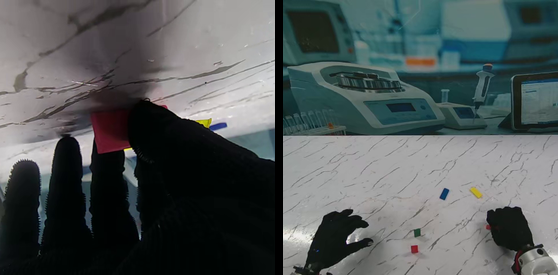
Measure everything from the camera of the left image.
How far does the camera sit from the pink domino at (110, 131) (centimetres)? Its depth is about 9.2 cm.
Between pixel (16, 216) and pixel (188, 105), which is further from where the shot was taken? Pixel (188, 105).
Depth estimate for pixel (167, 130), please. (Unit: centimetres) Depth: 7.0 cm.
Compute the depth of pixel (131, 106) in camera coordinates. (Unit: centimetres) It's about 9.2 cm away.
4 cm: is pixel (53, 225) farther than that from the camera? yep
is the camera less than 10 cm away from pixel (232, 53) yep
